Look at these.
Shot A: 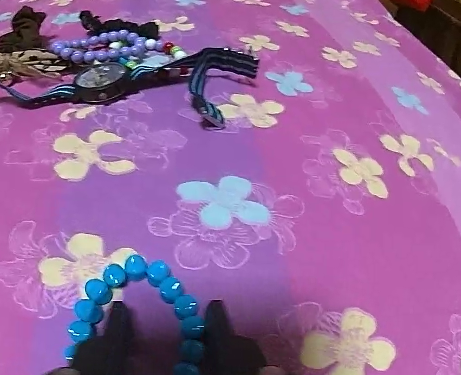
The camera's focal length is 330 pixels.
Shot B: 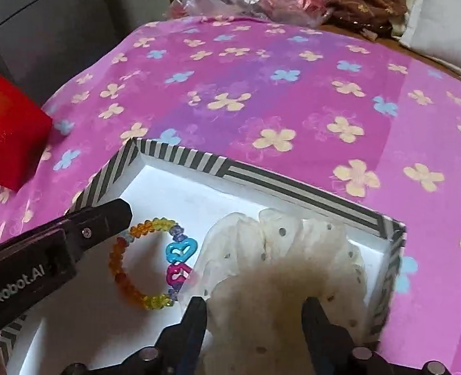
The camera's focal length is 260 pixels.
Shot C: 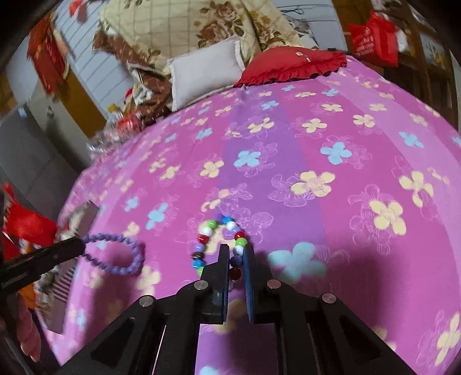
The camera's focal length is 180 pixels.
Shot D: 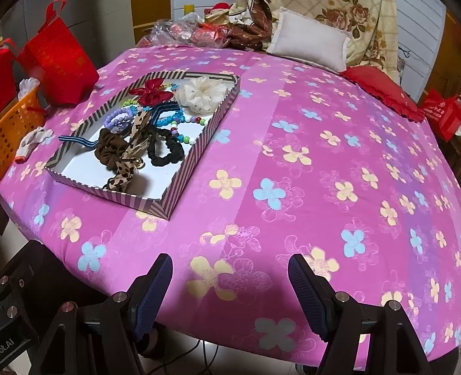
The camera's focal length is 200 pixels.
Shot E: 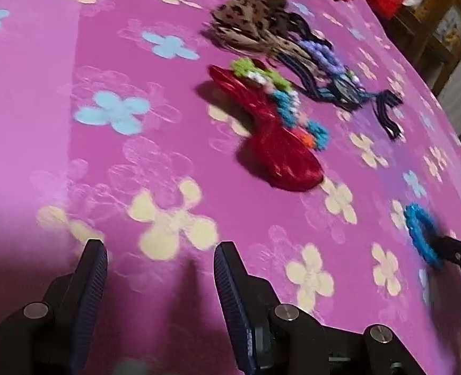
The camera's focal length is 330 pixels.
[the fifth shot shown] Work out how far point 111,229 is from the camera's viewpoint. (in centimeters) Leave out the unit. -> 14.0
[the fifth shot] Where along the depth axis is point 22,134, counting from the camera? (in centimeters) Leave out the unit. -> 13.9
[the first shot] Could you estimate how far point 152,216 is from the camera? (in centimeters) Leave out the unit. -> 15.2
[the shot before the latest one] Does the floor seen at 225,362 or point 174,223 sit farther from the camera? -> floor seen at 225,362
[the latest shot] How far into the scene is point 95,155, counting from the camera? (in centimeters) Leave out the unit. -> 15.4
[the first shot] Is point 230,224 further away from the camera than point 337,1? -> No
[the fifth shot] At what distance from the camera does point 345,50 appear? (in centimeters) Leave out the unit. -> 43.6
